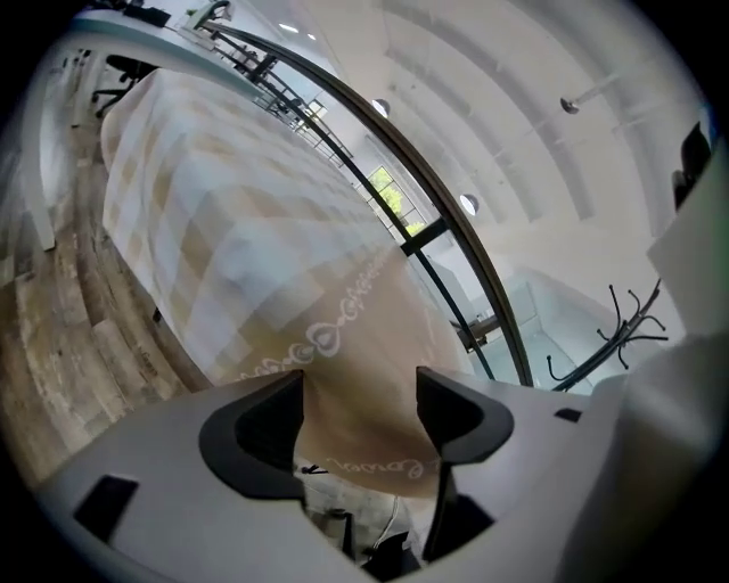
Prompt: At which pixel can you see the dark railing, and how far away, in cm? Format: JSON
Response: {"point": [457, 216], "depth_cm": 58.3}

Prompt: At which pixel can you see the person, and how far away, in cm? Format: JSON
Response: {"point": null, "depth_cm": null}

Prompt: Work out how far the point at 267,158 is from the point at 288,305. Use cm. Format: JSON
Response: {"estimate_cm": 17.3}

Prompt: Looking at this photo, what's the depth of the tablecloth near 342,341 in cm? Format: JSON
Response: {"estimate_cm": 9.1}

